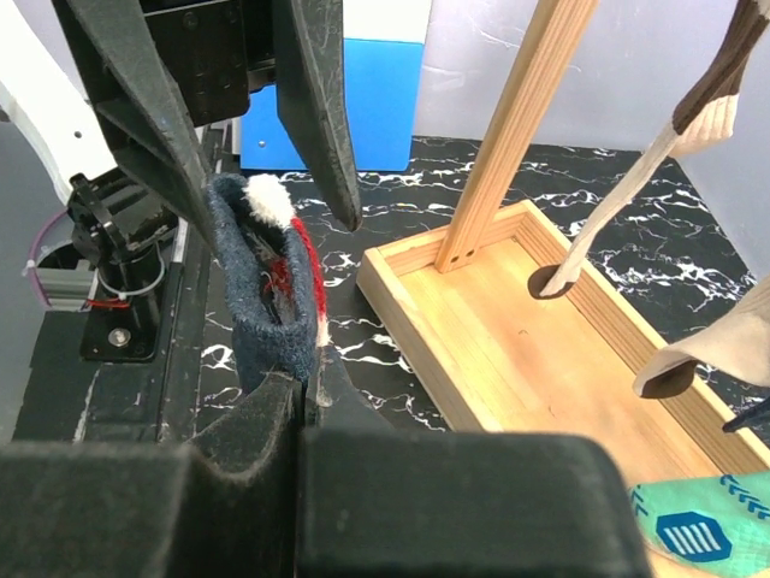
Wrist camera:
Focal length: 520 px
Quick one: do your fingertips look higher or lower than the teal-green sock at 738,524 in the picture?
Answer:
higher
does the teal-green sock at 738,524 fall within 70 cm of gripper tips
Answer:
yep
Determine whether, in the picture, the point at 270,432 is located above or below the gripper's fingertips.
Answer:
below
